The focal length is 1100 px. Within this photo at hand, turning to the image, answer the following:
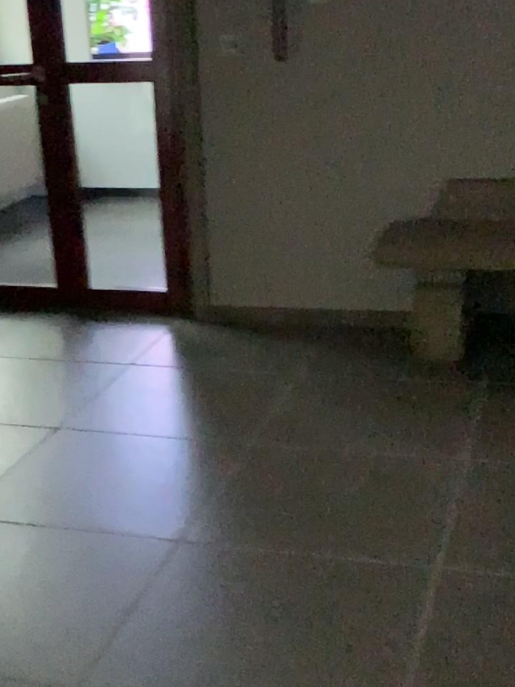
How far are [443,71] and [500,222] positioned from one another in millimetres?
624

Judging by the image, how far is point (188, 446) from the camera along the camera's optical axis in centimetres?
356

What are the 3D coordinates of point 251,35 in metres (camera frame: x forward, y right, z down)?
(4.48, -0.03, -1.23)

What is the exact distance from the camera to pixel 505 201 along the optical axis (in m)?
4.32

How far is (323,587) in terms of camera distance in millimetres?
2703

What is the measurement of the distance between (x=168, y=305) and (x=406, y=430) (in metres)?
1.70

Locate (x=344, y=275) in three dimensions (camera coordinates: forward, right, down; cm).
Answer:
(464, 36, -28)

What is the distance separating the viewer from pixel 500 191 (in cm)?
434

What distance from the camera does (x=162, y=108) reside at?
4.73 meters

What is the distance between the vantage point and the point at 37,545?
9.71ft

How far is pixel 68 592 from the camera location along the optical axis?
8.93ft

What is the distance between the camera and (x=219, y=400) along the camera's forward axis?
3.95m

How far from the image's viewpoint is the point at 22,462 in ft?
11.5

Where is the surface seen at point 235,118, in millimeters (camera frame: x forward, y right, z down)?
(4610, -94, -926)
